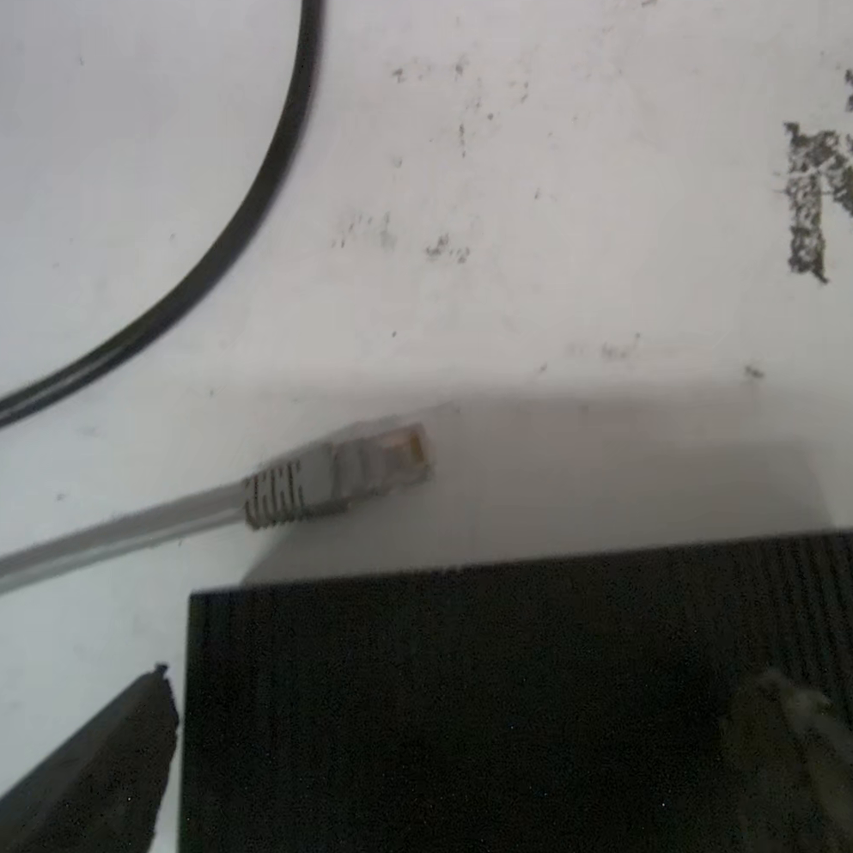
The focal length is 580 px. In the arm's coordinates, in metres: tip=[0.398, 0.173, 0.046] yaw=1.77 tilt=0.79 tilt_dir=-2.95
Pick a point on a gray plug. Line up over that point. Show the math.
Gray plug: at (354, 474)
Spot straight below the gripper: (455, 693)
Error right in the image: about -0.023 m
Error up in the image: about 0.039 m
Image right, in the arm's axes = (cos(yaw), sin(yaw)) = (cos(1.77), sin(1.77)) = (-0.198, 0.980)
Image up, in the arm's axes = (-sin(yaw), cos(yaw)) = (-0.980, -0.198)
Move = error right * image right + error up * image up = -0.023 * (-0.198, 0.980) + 0.039 * (-0.980, -0.198) = (-0.034, -0.030) m
New position = tip + move = (0.398, 0.173) + (-0.034, -0.030) = (0.364, 0.143) m
Distance to move = sqrt((-0.034)^2 + (-0.030)^2) = 0.045 m
Lined up before moving (within 0.02 m)? 0.045 >= 0.02, so no
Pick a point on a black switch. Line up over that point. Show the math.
Black switch: at (577, 605)
Spot straight below the gripper: (455, 693)
Error right in the image: about 0.022 m
Error up in the image: about 0.014 m
Image right, in the arm's axes = (cos(yaw), sin(yaw)) = (cos(1.77), sin(1.77)) = (-0.198, 0.980)
Image up, in the arm's axes = (-sin(yaw), cos(yaw)) = (-0.980, -0.198)
Move = error right * image right + error up * image up = 0.022 * (-0.198, 0.980) + 0.014 * (-0.980, -0.198) = (-0.018, 0.019) m
New position = tip + move = (0.398, 0.173) + (-0.018, 0.019) = (0.380, 0.192) m
Distance to move = sqrt((-0.018)^2 + 0.019^2) = 0.026 m
Lined up before moving (within 0.02 m)? 0.026 >= 0.02, so no
